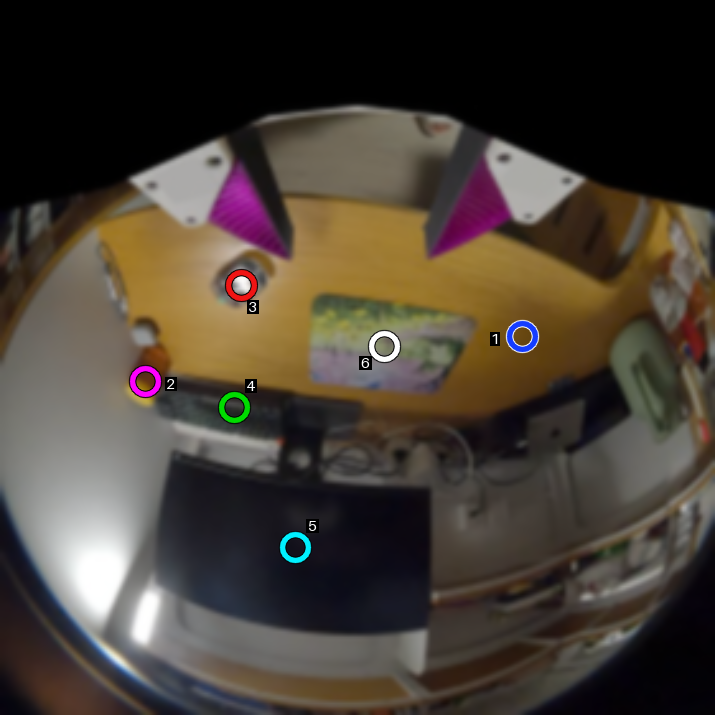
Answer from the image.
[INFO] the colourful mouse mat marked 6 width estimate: 260 millimetres
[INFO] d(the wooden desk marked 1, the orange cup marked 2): 739 millimetres
